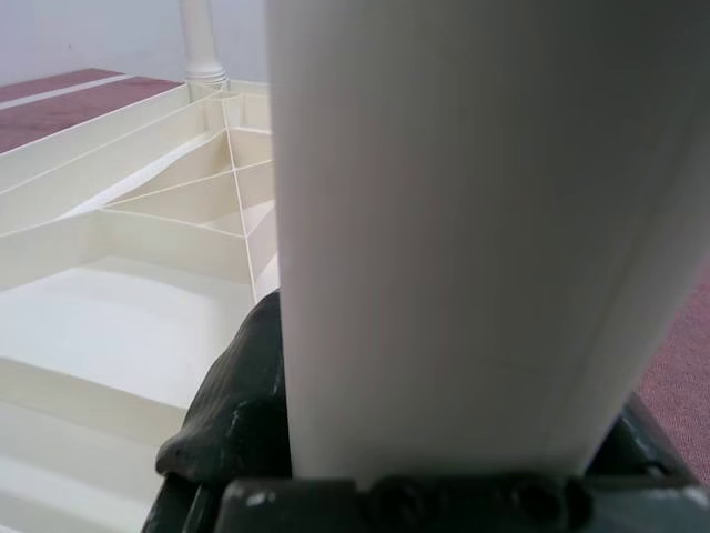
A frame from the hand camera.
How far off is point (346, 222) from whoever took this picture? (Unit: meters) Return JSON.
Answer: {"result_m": 0.059}
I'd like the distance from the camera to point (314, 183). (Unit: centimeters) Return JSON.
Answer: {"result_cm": 6.0}
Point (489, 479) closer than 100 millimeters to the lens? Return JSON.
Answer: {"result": true}
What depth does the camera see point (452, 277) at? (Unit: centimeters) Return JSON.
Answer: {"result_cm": 5.7}
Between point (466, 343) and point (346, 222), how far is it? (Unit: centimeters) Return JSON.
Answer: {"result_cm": 2.3}
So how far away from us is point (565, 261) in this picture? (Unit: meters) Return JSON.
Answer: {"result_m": 0.054}
